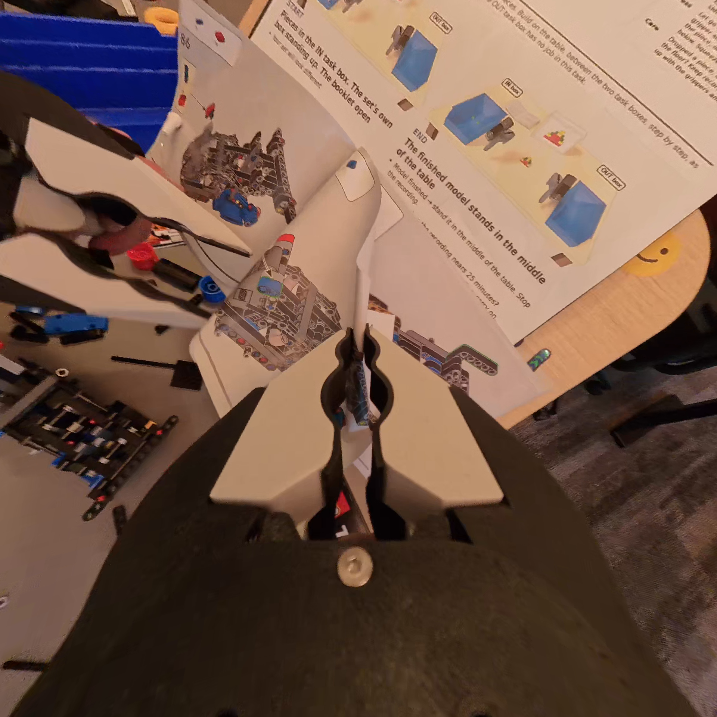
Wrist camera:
As the crow flies, the surface at <352, 383> to the surface at <8, 564> is 36.9 centimetres.
As the crow flies, the surface at <716, 655> to the surface at <356, 113> is 205.3 centimetres.
As the crow flies, the surface at <674, 564> to the surface at <355, 117> is 192.5 centimetres.
The distance from the camera to the surface at <355, 117> is 19.6 centimetres.
Between the surface at <356, 113> and the surface at <352, 383>, the lens is nearest to the surface at <352, 383>.
